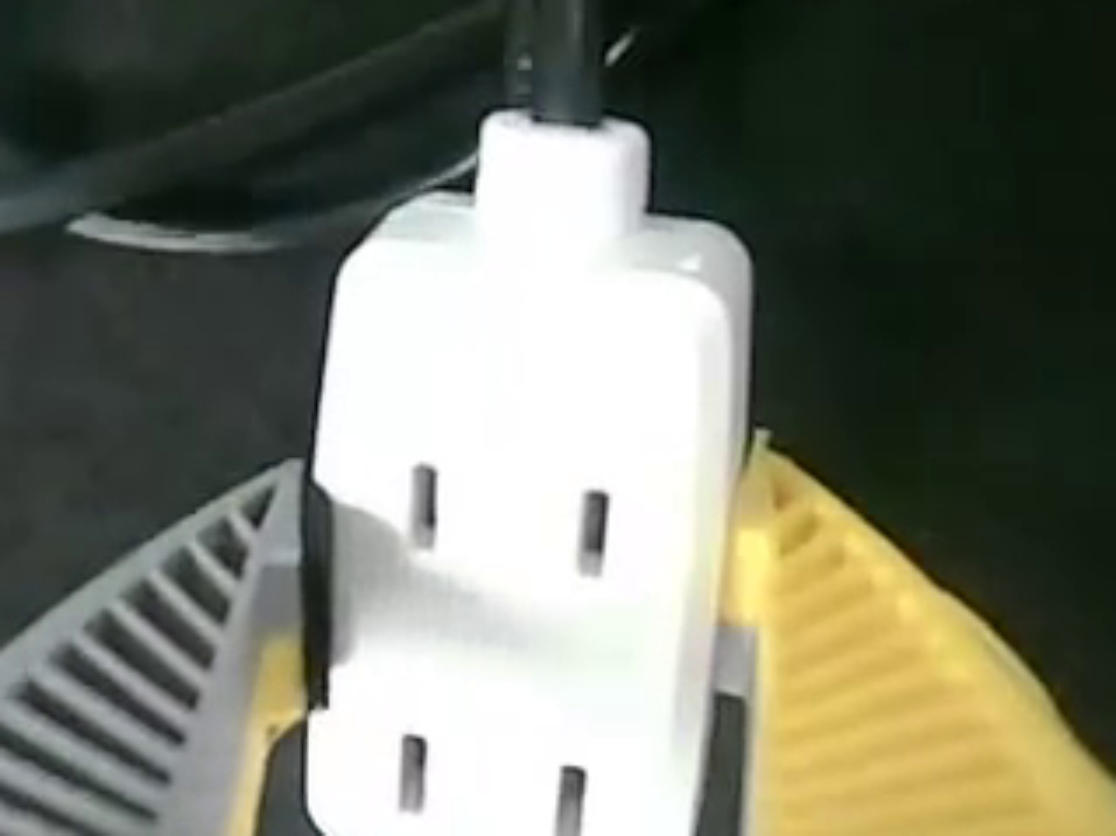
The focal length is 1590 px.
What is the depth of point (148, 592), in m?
0.107
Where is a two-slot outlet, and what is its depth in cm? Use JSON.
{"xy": [425, 473], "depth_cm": 12.2}
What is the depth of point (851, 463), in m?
0.132
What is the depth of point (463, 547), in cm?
12.1
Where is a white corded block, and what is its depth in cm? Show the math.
Pixel: (533, 386)
Opposite edges: (317, 476), (726, 528)
Span in pixels = sqrt((726 - 317)**2 + (528 - 476)**2) = 412 px
True span ~ 3.1 cm
Distance = focal length * true span / span in pixels = 1590 * 3.1 / 412 = 12.0 cm
